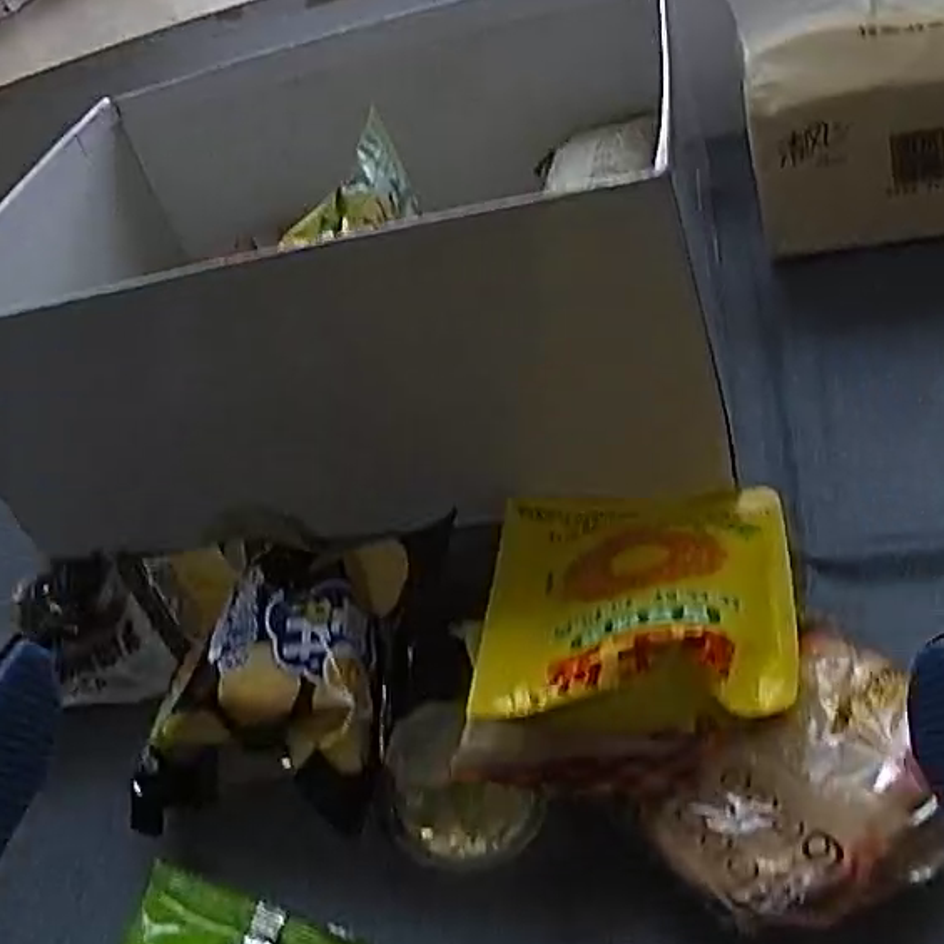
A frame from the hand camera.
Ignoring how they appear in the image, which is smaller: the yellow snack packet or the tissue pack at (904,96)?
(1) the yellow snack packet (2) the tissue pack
1
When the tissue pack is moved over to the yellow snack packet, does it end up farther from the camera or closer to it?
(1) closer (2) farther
1
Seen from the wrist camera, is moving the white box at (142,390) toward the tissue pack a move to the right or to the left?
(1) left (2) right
2
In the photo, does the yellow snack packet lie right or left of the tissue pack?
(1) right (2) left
2
